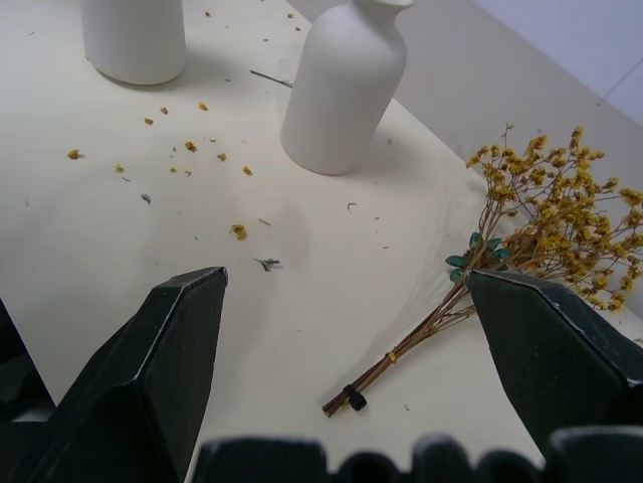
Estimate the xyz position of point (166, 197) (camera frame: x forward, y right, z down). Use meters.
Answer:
(0.280, -0.105, -0.029)

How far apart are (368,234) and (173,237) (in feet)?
0.485

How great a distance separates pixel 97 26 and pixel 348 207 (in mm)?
234

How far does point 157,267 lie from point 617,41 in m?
0.721

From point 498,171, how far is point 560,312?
0.287m

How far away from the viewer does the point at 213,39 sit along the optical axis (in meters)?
0.411

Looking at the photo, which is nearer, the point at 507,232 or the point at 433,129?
the point at 507,232

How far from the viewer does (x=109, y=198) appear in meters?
0.264

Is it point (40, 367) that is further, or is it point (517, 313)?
point (40, 367)

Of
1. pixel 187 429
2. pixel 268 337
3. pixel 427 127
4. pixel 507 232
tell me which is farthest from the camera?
pixel 427 127

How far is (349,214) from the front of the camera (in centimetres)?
32.7

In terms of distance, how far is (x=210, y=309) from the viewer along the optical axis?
9.1cm

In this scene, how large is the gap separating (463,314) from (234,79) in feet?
0.964

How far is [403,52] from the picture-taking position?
278 millimetres

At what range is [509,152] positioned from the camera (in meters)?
0.319

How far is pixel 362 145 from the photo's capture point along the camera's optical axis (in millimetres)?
329

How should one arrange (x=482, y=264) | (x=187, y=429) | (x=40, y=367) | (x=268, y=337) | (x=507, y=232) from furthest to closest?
(x=507, y=232)
(x=482, y=264)
(x=268, y=337)
(x=40, y=367)
(x=187, y=429)

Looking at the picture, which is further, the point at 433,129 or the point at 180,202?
the point at 433,129

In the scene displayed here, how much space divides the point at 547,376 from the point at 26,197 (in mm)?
286

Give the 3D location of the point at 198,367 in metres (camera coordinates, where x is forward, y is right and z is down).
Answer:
(0.082, -0.024, 0.027)

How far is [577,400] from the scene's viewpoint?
0.067 meters

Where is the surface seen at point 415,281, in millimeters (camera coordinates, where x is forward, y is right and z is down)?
(309, 77, 33)

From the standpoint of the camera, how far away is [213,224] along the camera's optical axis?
0.916 ft
